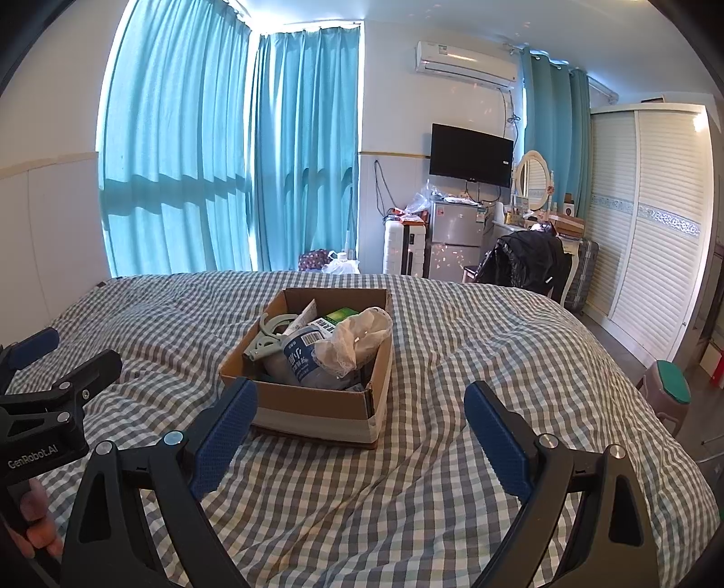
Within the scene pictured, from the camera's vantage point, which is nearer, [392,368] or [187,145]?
[392,368]

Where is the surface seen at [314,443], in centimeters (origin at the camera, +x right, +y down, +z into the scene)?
(-6.0, 17.9, 32.2)

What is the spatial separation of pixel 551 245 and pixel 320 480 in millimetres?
1380

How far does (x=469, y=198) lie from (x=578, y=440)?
220.2 cm

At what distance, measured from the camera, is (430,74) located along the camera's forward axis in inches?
66.11

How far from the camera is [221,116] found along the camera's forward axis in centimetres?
139.7

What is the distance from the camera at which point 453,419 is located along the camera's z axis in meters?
0.33

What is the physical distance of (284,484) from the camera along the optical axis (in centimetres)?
26.2

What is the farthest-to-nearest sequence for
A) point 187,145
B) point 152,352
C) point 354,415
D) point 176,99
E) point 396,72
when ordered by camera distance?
point 396,72, point 187,145, point 176,99, point 152,352, point 354,415

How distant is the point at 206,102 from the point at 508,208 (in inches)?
91.40

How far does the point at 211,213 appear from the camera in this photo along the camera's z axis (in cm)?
154.8

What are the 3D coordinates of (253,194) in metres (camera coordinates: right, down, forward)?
(-0.924, -0.941, 2.132)

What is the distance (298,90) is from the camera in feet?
5.99

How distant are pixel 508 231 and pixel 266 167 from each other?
205.4 cm

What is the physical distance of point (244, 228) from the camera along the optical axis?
2152mm

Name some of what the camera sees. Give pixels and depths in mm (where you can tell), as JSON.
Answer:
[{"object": "checked bedspread", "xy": [475, 344], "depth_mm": 491}, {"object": "grey plastic hook", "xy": [267, 339], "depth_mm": 375}, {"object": "brown cardboard box", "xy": [312, 407], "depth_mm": 279}, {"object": "green box", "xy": [342, 315]}, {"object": "white lacy cloth", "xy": [358, 337], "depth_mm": 325}, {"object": "blue-labelled bottle", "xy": [301, 360], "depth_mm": 339}]

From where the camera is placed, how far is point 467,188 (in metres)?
2.08
